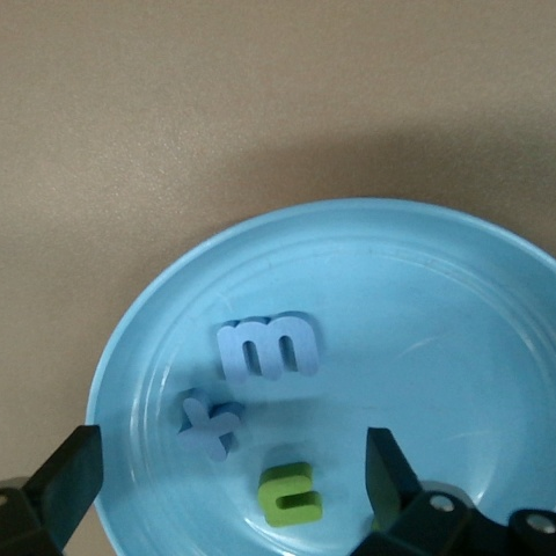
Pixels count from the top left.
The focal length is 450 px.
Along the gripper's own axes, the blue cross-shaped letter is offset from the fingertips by 1.1 cm left, 0.3 cm up and 1.4 cm forward.
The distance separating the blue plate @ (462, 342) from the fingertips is 9.4 cm.
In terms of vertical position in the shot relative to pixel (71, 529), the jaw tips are further up.
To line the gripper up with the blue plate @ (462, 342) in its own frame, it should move 8.5 cm right and 4.0 cm up.
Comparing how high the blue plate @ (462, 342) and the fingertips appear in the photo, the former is higher.
